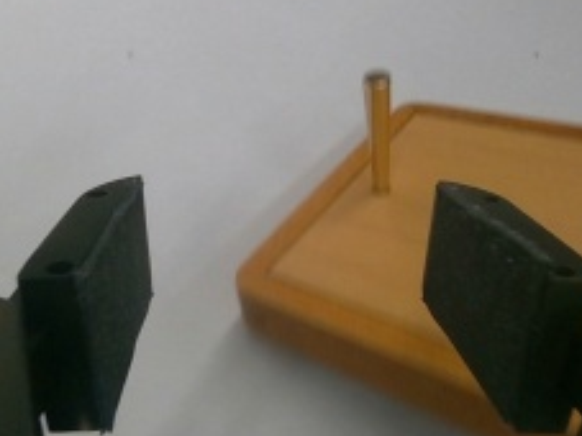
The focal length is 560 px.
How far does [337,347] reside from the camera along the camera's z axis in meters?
0.164

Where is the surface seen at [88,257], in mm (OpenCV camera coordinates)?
(-29, 6, 78)

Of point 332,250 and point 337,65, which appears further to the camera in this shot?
point 337,65

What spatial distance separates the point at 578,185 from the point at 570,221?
19 mm

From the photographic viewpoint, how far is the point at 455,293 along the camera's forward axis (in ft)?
0.351

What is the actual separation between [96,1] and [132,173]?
10.5 centimetres

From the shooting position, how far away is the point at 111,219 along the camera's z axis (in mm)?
90

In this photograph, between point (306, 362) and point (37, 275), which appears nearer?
point (37, 275)

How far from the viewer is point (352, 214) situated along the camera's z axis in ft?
0.631

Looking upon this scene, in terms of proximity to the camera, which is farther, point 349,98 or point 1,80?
point 349,98

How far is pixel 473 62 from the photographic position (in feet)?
0.919

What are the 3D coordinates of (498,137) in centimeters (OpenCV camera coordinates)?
(7.9, -3.1, 22.0)

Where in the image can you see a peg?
[375,129]

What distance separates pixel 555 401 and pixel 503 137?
151 millimetres

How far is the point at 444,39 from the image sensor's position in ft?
0.943

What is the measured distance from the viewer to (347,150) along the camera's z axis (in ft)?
0.762

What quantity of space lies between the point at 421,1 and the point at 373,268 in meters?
0.188

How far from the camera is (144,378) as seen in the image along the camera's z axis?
0.535 feet
